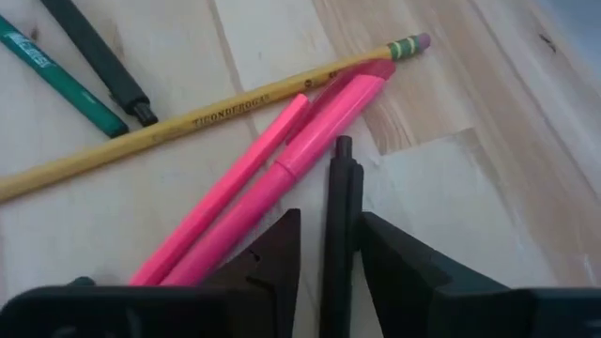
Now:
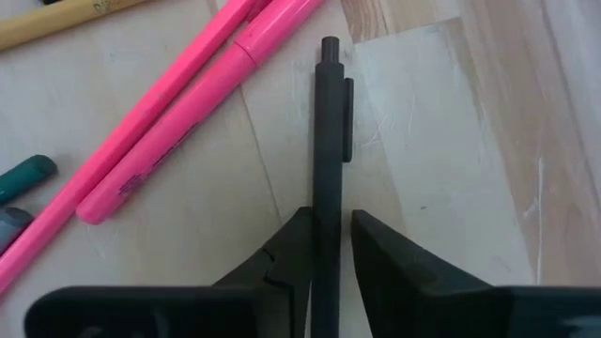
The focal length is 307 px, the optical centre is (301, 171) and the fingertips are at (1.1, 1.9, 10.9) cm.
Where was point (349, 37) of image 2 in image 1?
[376, 150]
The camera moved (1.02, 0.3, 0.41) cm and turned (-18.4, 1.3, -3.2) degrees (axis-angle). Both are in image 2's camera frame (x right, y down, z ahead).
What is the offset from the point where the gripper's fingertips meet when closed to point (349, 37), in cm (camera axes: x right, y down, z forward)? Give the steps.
Match in image 1: (376, 150)
Lens distortion: small
With the camera's turn undone = (376, 150) rotated by (18.4, -1.3, 3.2) degrees = (378, 50)
Shift in x = 378 - 349 = 29 px
Pixels from centre = 378 - 301 = 77 px
Depth = (focal length * move right - pixels from centre * move ahead) / shift = (307 * 1.02 - 77 * 0.41) / 29 = (313.14 - 31.57) / 29 = 281.57 / 29 = 9.7 cm
Right of the camera = (x - centre x) * depth / focal length = (349 - 301) * 9.7 / 307 = 1.5 cm
Down from the camera = (y - centre y) * depth / focal length = (37 - 171) * 9.7 / 307 = -4.2 cm
From the fingertips = (right, down, depth) - fingertips = (1.5, -4.2, 9.7) - (1.1, 1.9, 10.9) = (0.4, -6.1, -1.2) cm
Between the fingers? no
